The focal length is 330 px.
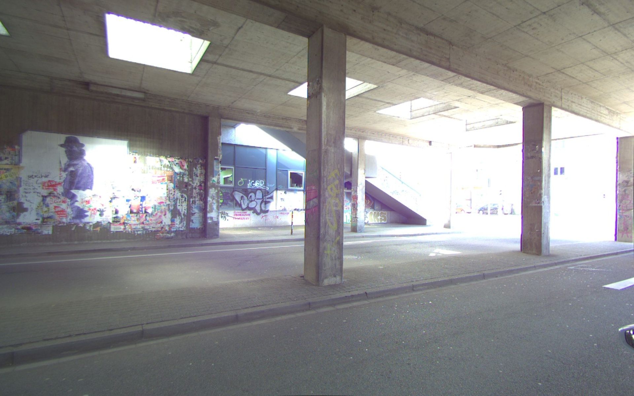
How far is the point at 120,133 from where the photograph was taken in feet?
35.8

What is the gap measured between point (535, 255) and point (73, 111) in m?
14.0

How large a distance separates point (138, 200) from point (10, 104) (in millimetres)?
4203

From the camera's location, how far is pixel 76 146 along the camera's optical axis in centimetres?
1029

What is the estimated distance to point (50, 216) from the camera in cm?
997

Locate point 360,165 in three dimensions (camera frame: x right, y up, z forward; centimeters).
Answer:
(200, 164, 1603)

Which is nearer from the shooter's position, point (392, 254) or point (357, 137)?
point (392, 254)

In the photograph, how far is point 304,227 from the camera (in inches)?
216

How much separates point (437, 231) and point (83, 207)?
1540cm

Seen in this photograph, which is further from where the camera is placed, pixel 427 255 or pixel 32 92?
pixel 32 92

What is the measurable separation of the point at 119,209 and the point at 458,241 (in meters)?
12.0

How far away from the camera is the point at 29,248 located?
350 inches

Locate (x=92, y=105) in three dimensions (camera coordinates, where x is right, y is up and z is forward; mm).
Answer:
(-7293, 2937, 10451)

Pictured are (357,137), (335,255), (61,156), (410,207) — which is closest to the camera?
(335,255)

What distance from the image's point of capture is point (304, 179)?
5.55m

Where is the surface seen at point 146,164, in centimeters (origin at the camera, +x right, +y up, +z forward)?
(-601, 120, 1132)

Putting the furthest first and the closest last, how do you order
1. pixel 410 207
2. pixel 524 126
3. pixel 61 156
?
1. pixel 410 207
2. pixel 61 156
3. pixel 524 126

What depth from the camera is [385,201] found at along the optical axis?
21153mm

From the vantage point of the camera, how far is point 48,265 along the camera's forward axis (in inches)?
275

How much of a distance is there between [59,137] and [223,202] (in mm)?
7206

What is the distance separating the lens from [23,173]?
9.63 m

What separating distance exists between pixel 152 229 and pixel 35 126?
4.44 meters

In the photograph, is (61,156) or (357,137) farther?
(357,137)
